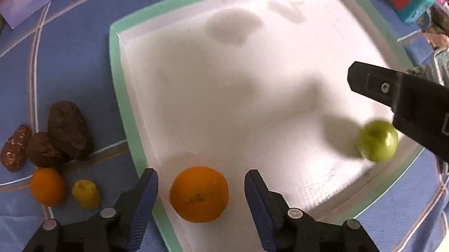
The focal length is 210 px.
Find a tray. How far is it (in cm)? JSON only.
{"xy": [119, 83], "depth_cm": 15.4}
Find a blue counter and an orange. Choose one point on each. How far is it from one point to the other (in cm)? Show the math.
Blue counter: at (61, 56), depth ≈ 20.1 cm
Orange: at (198, 193), depth ≈ 11.9 cm
Offset in the image plane ≈ 20.4 cm
Depth offset = 20.1 − 11.9 = 8.2 cm
Straight-line distance = √(offset in the image plane² + depth offset²) = √(20.4² + 8.2²) = 22.0 cm
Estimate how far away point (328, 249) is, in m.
0.059
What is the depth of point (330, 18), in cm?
18.6
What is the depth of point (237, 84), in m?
0.171
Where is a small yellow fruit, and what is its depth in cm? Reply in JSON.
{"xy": [87, 193], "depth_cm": 14.1}
